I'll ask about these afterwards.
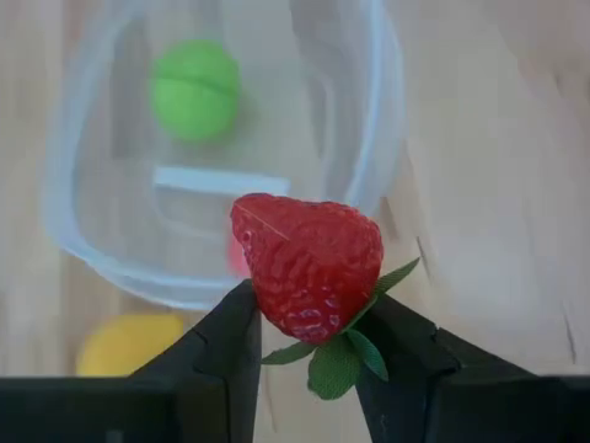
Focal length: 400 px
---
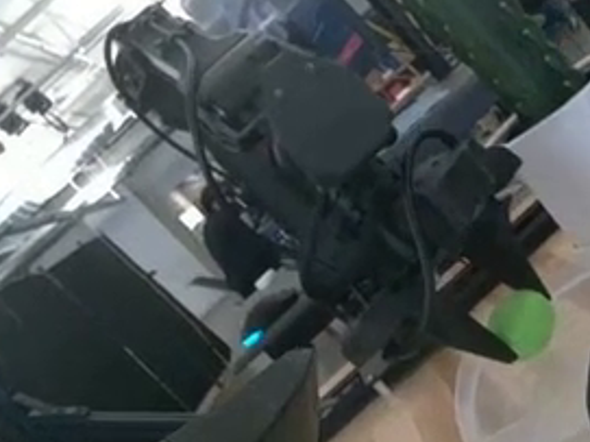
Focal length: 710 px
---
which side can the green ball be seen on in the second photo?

Right

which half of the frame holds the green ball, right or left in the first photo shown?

Left

